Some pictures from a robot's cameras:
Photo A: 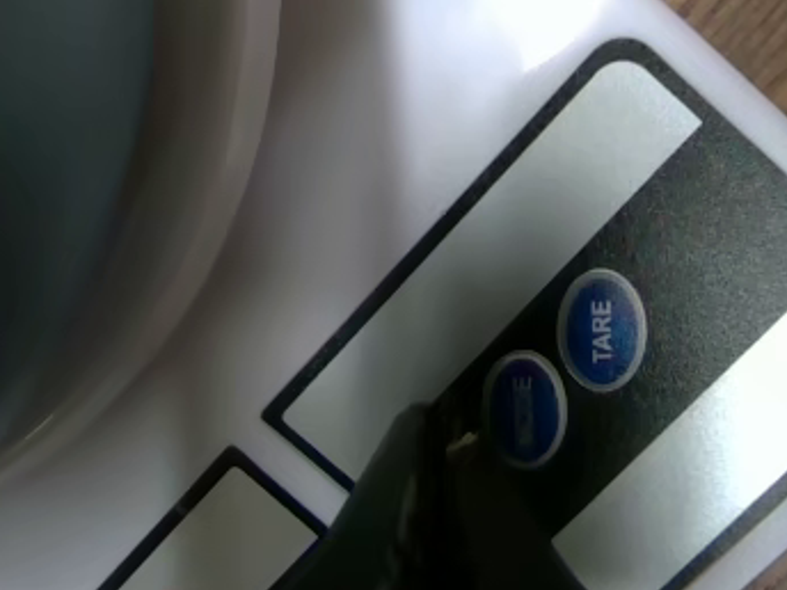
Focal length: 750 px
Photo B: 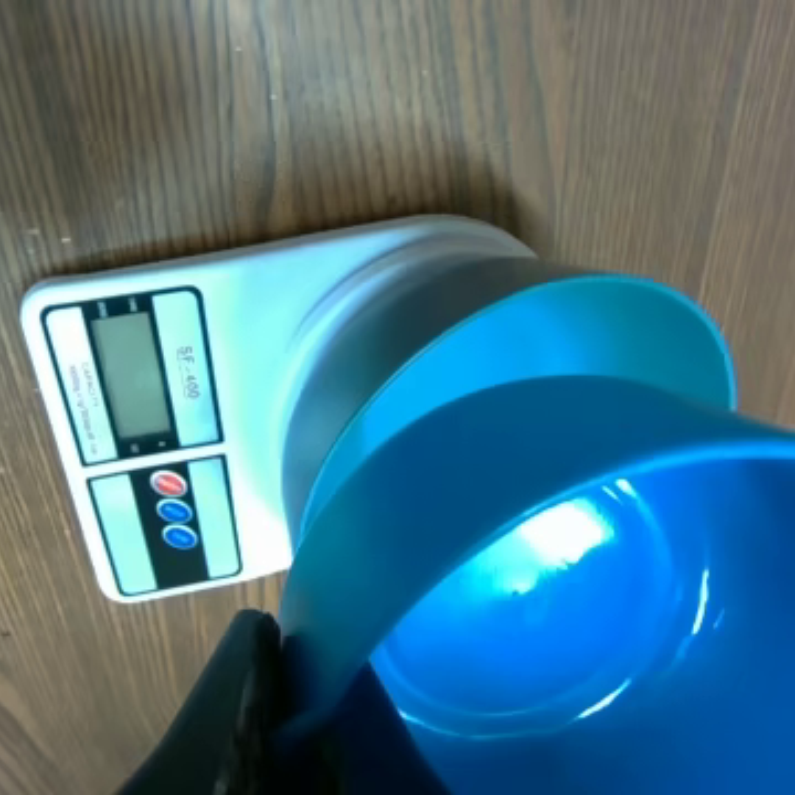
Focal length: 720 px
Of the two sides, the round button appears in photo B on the left.
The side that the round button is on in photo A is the right.
